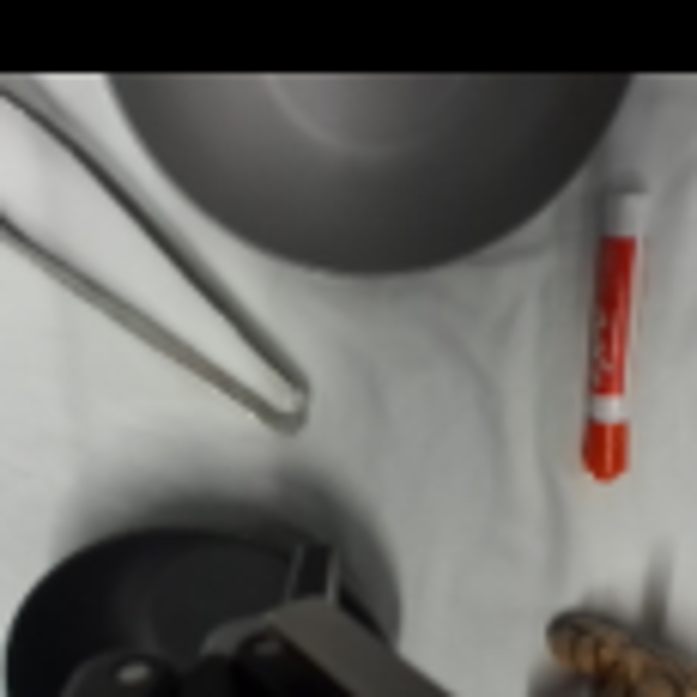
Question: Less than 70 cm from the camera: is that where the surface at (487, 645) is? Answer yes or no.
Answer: Yes

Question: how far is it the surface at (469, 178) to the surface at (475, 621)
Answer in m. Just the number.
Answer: 0.214

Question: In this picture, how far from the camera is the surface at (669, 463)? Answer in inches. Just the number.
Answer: 13.0

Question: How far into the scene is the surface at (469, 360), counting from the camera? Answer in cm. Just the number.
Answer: 32.8

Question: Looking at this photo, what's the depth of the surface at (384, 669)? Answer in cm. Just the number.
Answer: 8.9

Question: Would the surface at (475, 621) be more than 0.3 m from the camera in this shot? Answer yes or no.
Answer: Yes

